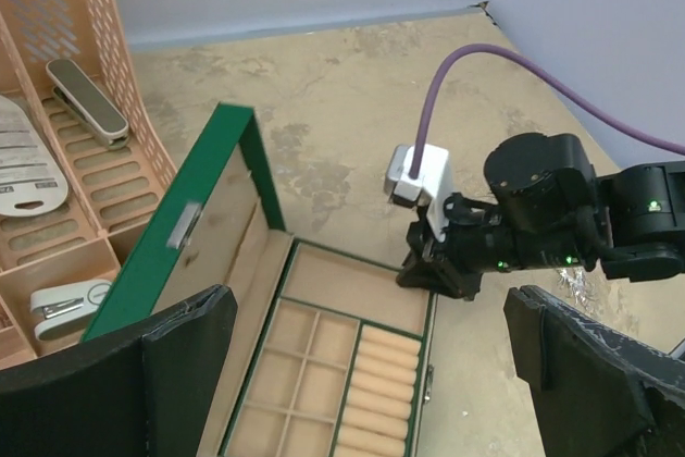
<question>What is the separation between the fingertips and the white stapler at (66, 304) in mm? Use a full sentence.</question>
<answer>From the fingertips, the distance to the white stapler at (66, 304) comes to 369 mm.</answer>
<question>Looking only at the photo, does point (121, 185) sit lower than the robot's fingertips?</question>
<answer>No.</answer>
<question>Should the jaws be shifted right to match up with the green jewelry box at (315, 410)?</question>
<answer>no</answer>
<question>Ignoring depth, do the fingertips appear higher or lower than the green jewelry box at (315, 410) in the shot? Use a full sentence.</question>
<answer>The fingertips are higher in the shot.</answer>
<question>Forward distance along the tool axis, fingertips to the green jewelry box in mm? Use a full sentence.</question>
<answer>Measured along the approach axis, the fingertips are short of the green jewelry box by 72 mm.</answer>
